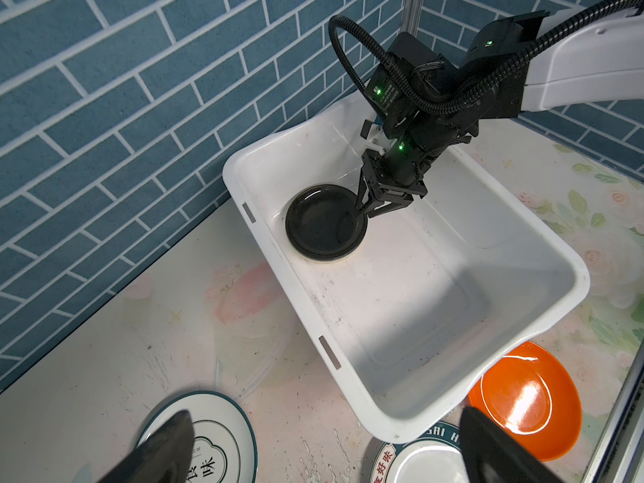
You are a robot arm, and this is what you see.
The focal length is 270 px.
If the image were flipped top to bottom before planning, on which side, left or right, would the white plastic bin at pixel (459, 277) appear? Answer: right
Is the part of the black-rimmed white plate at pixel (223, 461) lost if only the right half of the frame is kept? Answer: yes
